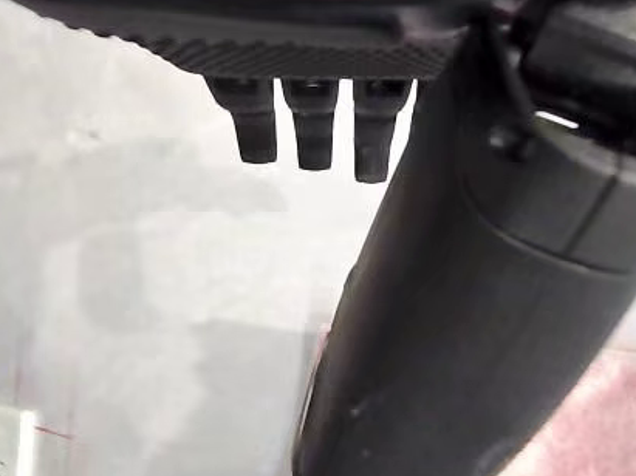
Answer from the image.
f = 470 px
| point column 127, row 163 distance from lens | 16 inches |
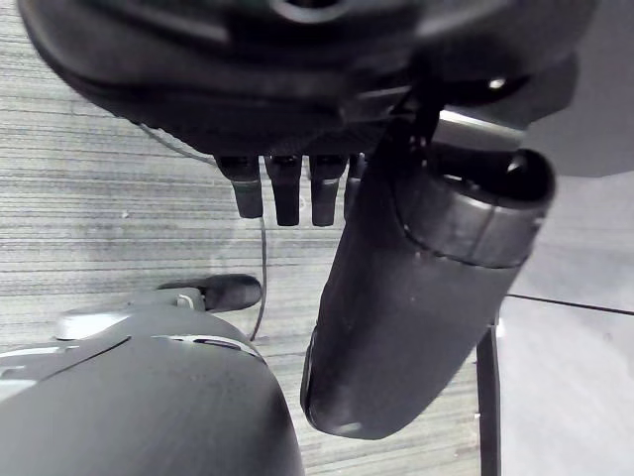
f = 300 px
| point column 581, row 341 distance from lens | 20 inches |
